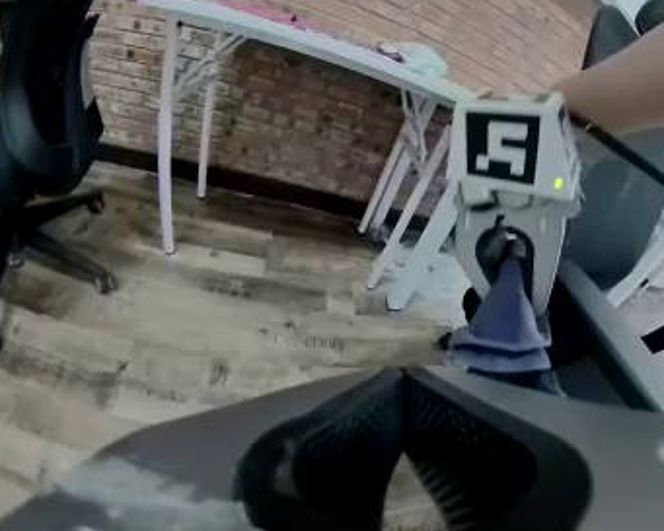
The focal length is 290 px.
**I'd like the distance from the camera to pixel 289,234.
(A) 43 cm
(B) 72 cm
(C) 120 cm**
C

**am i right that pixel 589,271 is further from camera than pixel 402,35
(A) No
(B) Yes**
A

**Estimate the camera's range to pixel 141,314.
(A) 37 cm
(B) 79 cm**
B

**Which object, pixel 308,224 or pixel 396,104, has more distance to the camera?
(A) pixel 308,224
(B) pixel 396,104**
A

